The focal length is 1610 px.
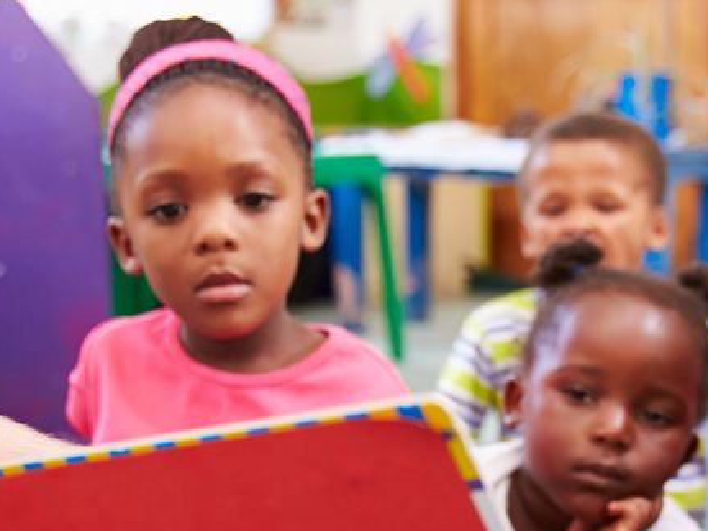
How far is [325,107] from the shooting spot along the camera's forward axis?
5917mm

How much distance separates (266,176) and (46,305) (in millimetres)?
1048

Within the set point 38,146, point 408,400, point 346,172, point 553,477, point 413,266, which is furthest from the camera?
point 413,266

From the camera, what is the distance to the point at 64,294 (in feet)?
8.68

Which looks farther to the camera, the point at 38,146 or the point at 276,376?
the point at 38,146

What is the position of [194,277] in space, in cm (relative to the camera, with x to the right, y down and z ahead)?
(-16, 1, 165)

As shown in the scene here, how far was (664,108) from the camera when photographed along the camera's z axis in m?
4.09

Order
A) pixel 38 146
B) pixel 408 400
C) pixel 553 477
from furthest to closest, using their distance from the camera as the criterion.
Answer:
pixel 38 146 → pixel 553 477 → pixel 408 400

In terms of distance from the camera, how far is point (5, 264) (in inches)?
104

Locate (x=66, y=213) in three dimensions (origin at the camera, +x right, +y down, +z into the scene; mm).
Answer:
(-458, -79, 2649)

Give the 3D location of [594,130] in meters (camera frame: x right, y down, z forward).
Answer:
(0.36, -0.20, 2.39)

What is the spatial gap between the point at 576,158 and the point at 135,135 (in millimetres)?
834

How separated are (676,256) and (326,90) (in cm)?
140

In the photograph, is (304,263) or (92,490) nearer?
(92,490)

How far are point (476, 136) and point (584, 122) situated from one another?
7.30ft

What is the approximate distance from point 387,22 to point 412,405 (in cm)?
564

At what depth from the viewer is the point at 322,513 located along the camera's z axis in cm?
61

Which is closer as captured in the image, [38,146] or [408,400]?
[408,400]

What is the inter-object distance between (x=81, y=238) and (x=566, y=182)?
81 centimetres

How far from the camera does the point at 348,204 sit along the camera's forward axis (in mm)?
5047

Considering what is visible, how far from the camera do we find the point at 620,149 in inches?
92.6

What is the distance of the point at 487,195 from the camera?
605 cm

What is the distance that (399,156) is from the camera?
4.32 meters
